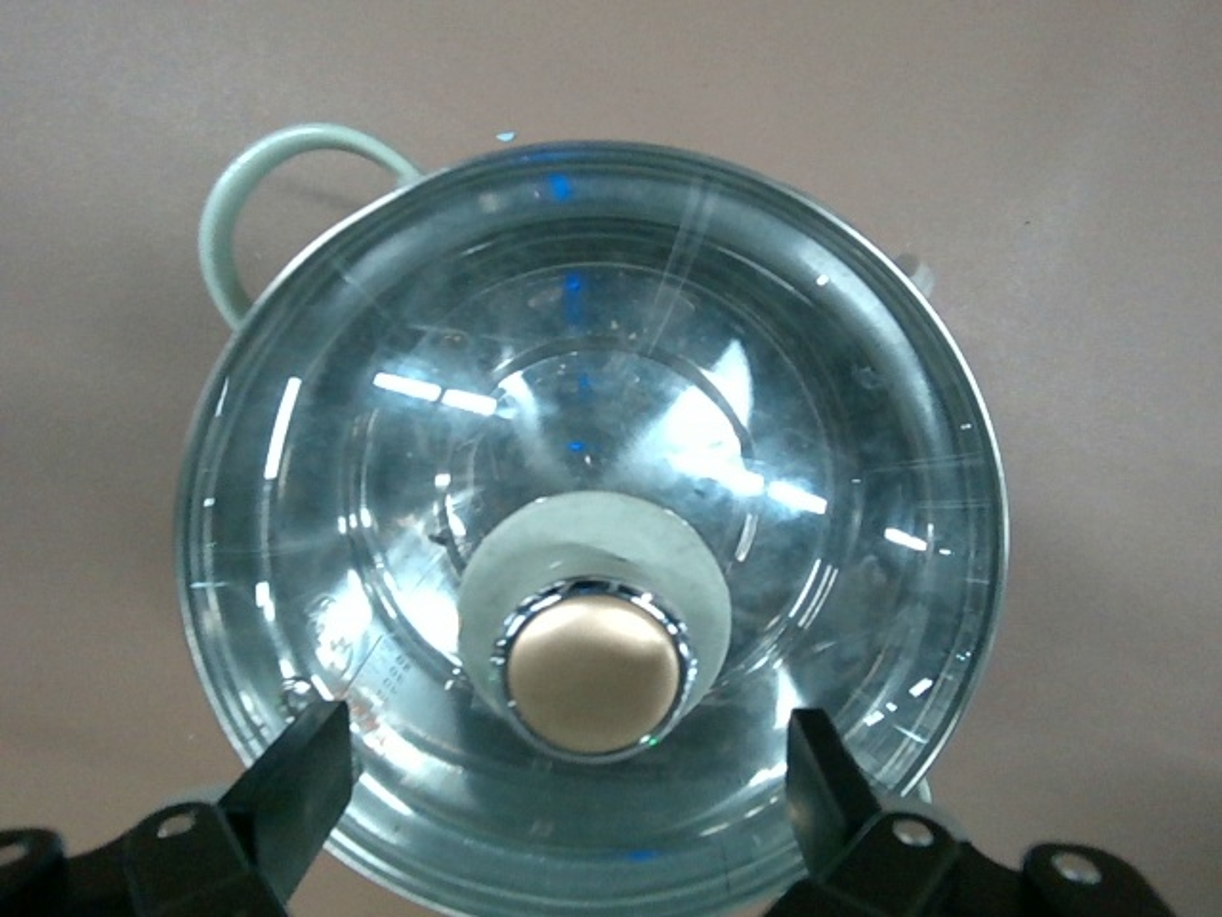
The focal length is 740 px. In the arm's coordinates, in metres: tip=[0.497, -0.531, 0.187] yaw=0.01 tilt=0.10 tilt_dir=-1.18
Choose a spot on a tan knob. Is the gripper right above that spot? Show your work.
Tan knob: at (589, 665)
Where the gripper would land: (570, 746)
Gap right in the picture: about 0.004 m
Gap up in the picture: about 0.023 m
Picture right, in the arm's axes = (cos(yaw), sin(yaw)) = (cos(0.01), sin(0.01)) = (1.000, 0.010)
Picture up, in the arm's axes = (-sin(yaw), cos(yaw)) = (-0.010, 1.000)
Move = gap right * picture right + gap up * picture up = 0.004 * (1.000, 0.010) + 0.023 * (-0.010, 1.000) = (0.004, 0.023) m
New position = tip + move = (0.497, -0.531) + (0.004, 0.023) = (0.501, -0.508) m
Length of the move = sqrt(0.004^2 + 0.023^2) = 0.023 m
Lined up (within 0.02 m)? 0.023 >= 0.02, so no
